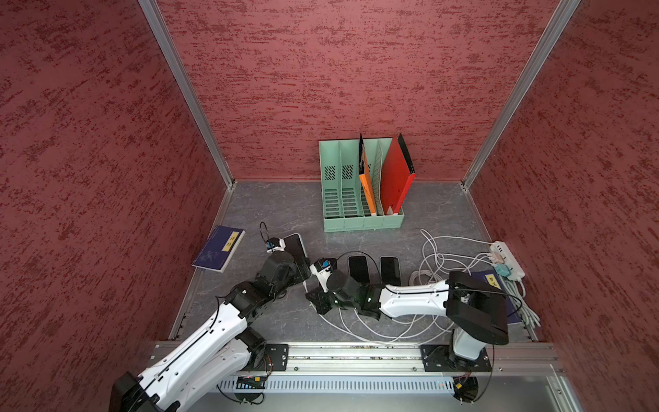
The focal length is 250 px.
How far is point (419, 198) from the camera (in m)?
1.179
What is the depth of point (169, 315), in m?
0.838
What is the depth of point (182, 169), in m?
0.895
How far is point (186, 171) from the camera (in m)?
0.929
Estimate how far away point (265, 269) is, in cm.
58.7
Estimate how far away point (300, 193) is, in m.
1.190
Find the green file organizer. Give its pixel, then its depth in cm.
(346, 208), 112.8 cm
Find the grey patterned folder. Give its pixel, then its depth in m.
(378, 155), 1.049 m
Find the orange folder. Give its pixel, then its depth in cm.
(363, 173), 82.9 cm
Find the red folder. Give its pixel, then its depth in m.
(395, 189), 0.925 m
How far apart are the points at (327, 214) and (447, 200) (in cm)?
56.7
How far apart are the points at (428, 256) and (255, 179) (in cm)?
88.6
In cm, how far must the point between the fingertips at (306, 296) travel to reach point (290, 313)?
10.7
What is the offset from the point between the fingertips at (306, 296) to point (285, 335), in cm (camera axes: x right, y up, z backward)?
-6.8, -12.6, -0.1
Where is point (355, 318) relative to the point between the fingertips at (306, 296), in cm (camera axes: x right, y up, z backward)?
15.8, -8.7, -3.7
